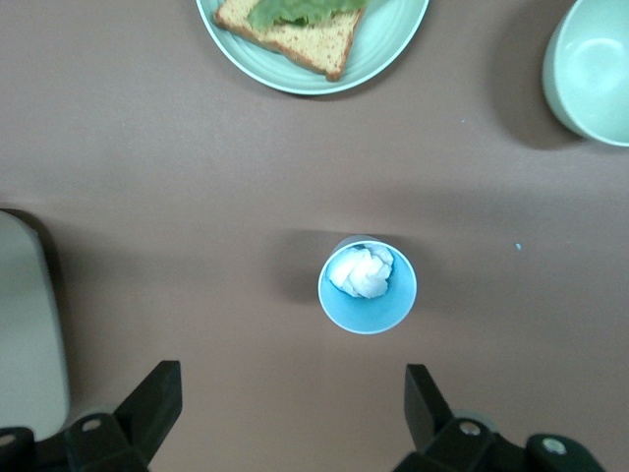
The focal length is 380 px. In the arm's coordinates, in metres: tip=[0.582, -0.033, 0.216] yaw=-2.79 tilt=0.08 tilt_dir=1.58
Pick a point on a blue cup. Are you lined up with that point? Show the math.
Blue cup: at (357, 315)
Where the gripper would land: (313, 266)
Gap right in the image ≈ 0.040 m
Gap up in the image ≈ -0.032 m
Image right, in the arm's axes = (cos(yaw), sin(yaw)) = (cos(-2.79), sin(-2.79)) = (-0.939, -0.344)
Image up, in the arm's axes = (-sin(yaw), cos(yaw)) = (0.344, -0.939)
Move = gap right × image right + gap up × image up = 0.040 × (-0.939, -0.344) + (-0.032) × (0.344, -0.939) = (-0.049, 0.016) m
Target = tip + move = (0.582, -0.033) + (-0.049, 0.016) = (0.533, -0.017) m
Length of the move = √((-0.049)² + 0.016²) = 0.052 m
Lined up (within 0.02 m)? 0.052 ≥ 0.02, so no
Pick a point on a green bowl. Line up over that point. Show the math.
Green bowl: at (586, 61)
Where the gripper would land: (313, 266)
Gap right in the image ≈ 0.241 m
Gap up in the image ≈ 0.182 m
Image right, in the arm's axes = (cos(yaw), sin(yaw)) = (cos(-2.79), sin(-2.79)) = (-0.939, -0.344)
Image up, in the arm's axes = (-sin(yaw), cos(yaw)) = (0.344, -0.939)
Move = gap right × image right + gap up × image up = 0.241 × (-0.939, -0.344) + 0.182 × (0.344, -0.939) = (-0.164, -0.254) m
Target = tip + move = (0.582, -0.033) + (-0.164, -0.254) = (0.418, -0.287) m
Length of the move = √((-0.164)² + (-0.254)²) = 0.302 m
Lined up before the move (within 0.02 m)? 0.302 ≥ 0.02, so no
